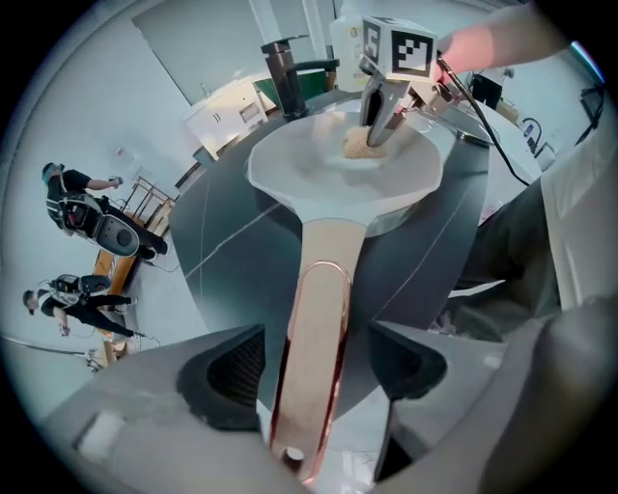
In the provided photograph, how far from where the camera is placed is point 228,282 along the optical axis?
0.568 feet

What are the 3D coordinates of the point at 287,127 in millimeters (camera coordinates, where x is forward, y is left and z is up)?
(240, 52, 251)

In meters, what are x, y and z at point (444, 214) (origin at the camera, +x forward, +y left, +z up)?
(0.151, -0.175, 0.049)

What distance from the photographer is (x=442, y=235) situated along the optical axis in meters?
0.14

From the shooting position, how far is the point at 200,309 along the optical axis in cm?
16.4

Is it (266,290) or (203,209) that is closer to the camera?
(266,290)

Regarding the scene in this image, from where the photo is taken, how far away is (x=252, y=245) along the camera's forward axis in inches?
7.18

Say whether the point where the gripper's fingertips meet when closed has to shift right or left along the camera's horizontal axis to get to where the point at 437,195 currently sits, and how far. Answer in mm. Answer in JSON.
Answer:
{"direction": "right", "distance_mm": 169}

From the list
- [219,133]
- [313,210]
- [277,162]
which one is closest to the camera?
[313,210]

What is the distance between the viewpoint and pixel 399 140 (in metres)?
0.19

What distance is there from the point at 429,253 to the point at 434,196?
0.291ft

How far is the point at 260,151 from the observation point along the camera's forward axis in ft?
0.72

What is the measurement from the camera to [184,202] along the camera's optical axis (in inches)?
9.89

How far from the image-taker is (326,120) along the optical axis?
0.781 feet

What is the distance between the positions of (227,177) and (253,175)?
109mm

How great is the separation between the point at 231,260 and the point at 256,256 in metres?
0.04

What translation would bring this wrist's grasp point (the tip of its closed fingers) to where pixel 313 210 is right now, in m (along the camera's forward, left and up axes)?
(0.029, 0.007, 0.093)

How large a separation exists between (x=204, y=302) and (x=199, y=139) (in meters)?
2.19

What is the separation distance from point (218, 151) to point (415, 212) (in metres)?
2.44

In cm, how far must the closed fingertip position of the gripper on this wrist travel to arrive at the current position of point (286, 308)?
5.5

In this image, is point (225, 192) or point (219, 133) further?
point (219, 133)

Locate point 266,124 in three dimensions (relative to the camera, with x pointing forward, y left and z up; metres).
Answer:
(0.292, 0.120, 0.324)

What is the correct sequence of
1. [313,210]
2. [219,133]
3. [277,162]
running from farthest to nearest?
[219,133] > [277,162] > [313,210]

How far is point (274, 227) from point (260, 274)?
0.06m

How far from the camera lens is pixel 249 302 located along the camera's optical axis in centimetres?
16.0
